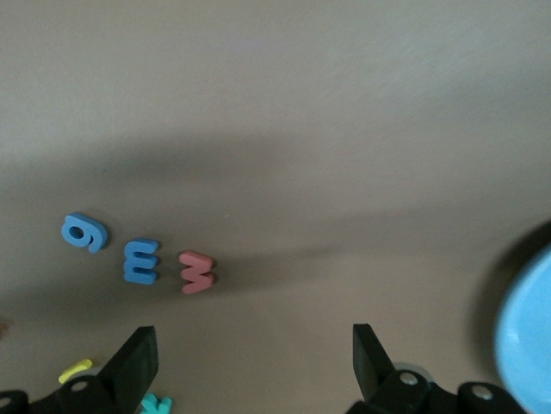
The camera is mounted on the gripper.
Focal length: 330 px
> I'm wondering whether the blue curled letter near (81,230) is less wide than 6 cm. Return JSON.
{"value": true}
